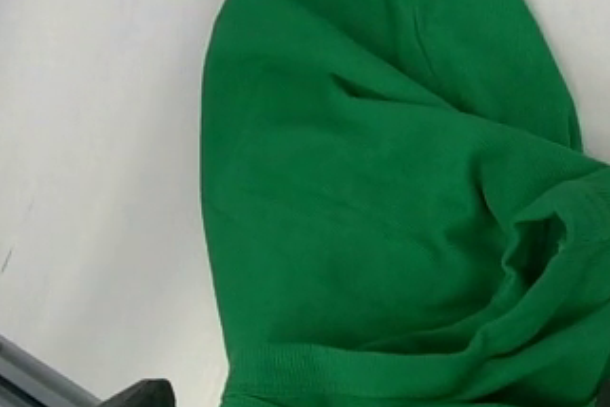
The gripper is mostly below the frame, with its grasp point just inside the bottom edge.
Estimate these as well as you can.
the fabric seen at [415, 229] left/right of gripper ... right
axial distance tip to the fabric seen at [415, 229] ... 163mm
